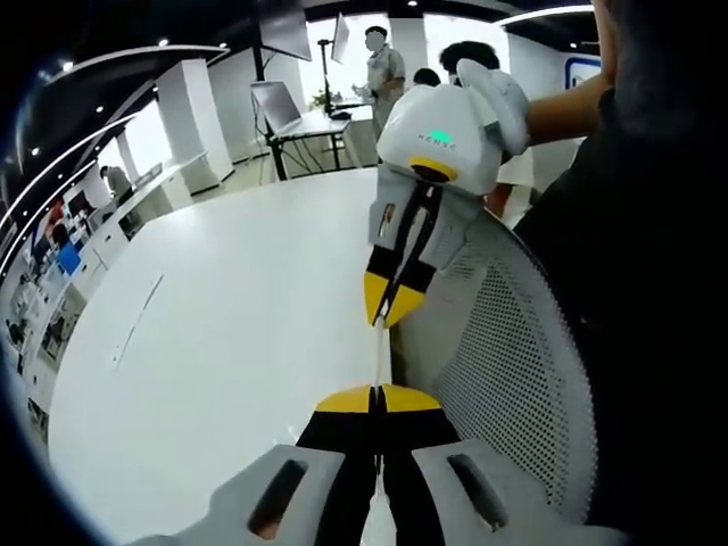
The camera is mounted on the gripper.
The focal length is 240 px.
Question: What distance is there between point (347, 198) and point (528, 356)?
(a) 26.3 centimeters (b) 54.9 centimeters
Answer: b

Question: Point (319, 165): less than 110 centimeters from camera?
(a) Yes (b) No
Answer: b

Question: Can you see whether point (201, 366) or point (300, 226) is farther from the camera?
(a) point (201, 366) (b) point (300, 226)
Answer: b

Question: Is point (222, 163) less than 530 centimeters from the camera?
(a) No (b) Yes
Answer: b

Question: Which one is less deep in the scene, point (347, 198) or point (528, 356)?
(a) point (528, 356) (b) point (347, 198)
Answer: a

